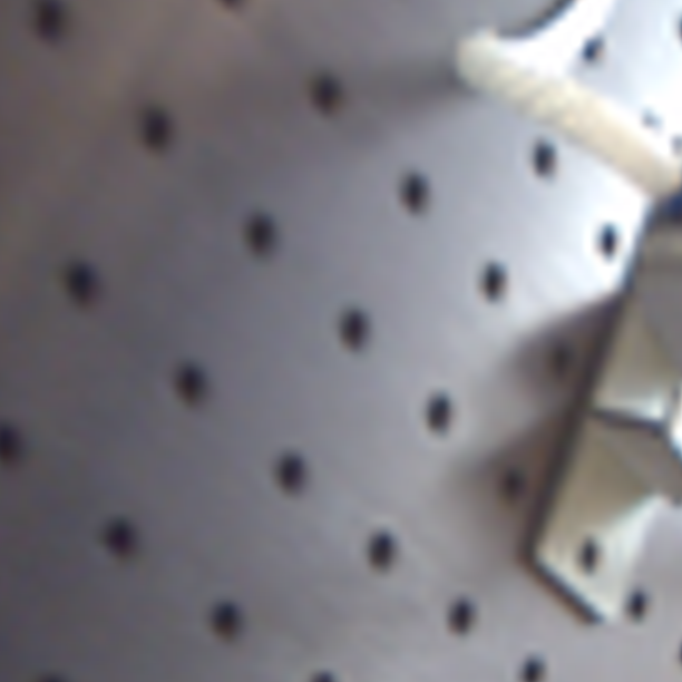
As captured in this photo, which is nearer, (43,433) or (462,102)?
(43,433)

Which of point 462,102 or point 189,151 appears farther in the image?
point 462,102

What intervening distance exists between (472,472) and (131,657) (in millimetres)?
78

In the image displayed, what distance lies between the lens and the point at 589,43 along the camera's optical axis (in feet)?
0.75

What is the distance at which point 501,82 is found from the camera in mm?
189

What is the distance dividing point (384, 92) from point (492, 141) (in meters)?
0.03

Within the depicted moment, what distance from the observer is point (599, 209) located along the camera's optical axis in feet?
0.75

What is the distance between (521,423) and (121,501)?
0.09 m

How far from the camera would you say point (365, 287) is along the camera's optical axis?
199mm

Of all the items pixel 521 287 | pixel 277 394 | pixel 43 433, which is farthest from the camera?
pixel 521 287

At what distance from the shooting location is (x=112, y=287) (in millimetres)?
174

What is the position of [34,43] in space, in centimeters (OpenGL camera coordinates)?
(-5.2, 3.6, -16.4)

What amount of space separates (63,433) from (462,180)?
9.0 cm

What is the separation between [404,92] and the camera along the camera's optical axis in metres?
0.20

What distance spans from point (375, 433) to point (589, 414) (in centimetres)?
5.5

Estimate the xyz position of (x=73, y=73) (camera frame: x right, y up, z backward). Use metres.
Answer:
(-0.046, 0.033, -0.168)

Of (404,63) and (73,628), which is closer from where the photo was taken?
(73,628)

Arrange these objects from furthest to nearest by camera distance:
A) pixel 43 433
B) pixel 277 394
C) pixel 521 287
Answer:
pixel 521 287, pixel 277 394, pixel 43 433

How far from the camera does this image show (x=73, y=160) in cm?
16.9

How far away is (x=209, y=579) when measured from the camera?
0.19 m

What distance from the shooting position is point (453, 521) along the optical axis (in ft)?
0.70

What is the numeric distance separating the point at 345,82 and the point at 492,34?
0.04 meters

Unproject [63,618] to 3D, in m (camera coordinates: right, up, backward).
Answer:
(-0.049, -0.036, -0.173)
